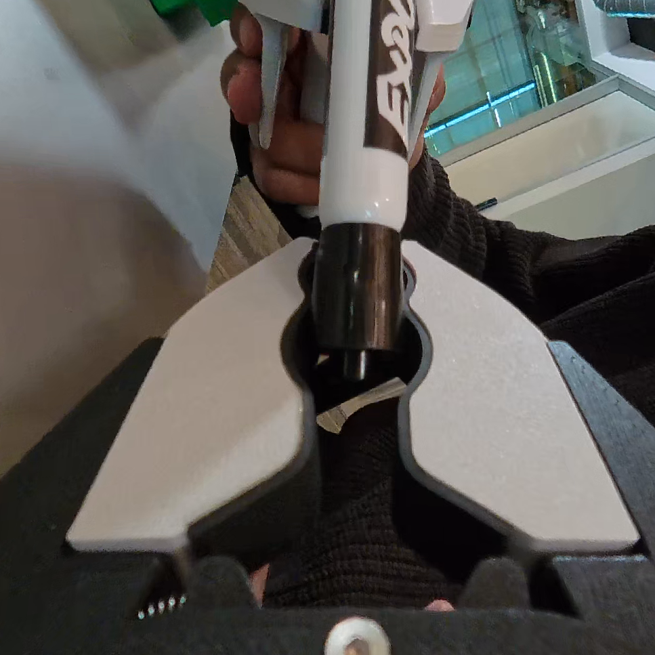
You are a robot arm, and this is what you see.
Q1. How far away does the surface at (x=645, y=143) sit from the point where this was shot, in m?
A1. 2.848

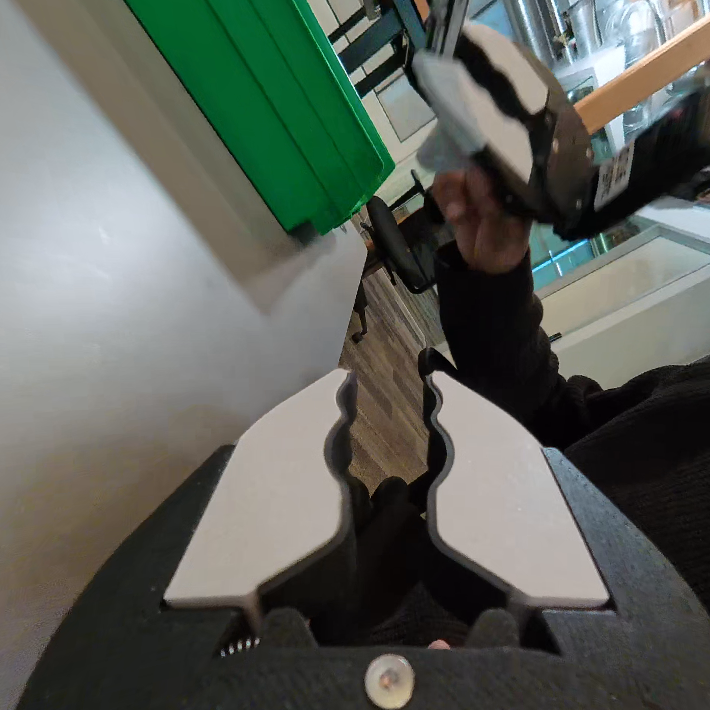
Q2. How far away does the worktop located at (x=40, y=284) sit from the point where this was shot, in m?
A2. 0.153

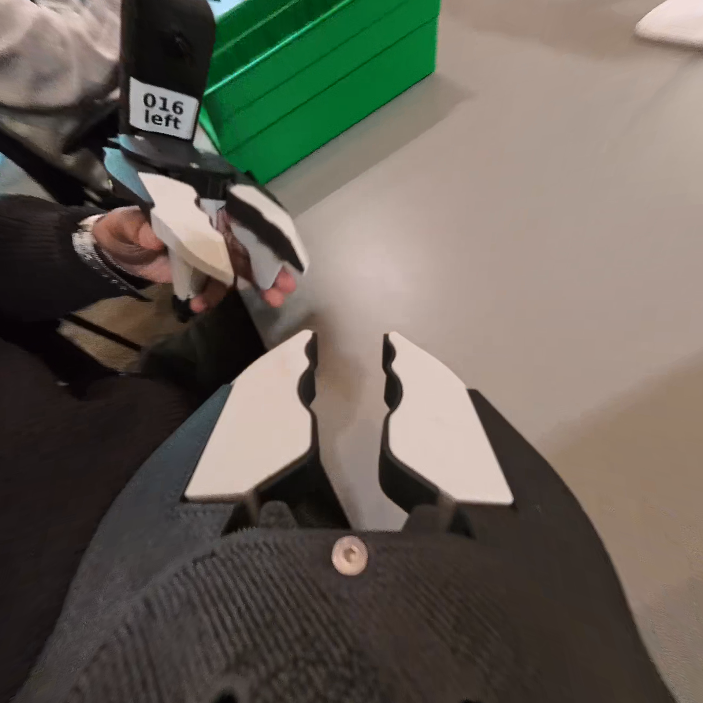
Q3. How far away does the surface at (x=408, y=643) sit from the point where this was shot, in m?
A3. 0.041

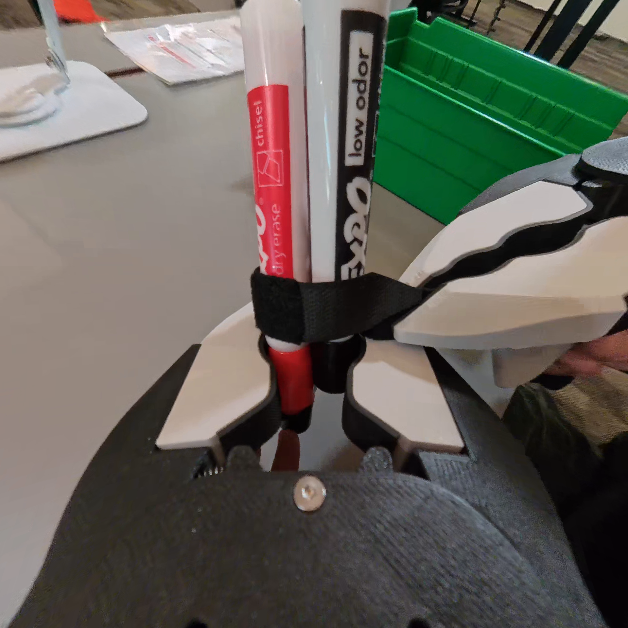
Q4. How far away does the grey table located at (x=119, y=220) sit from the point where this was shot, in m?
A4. 0.234

